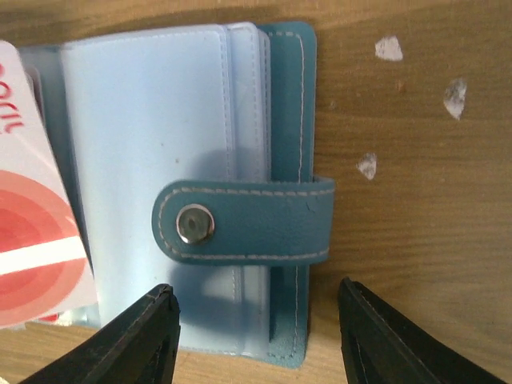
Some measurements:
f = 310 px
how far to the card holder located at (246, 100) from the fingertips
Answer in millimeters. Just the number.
59

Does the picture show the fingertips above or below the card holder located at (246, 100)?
below

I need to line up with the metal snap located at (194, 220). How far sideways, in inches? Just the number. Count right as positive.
-0.6

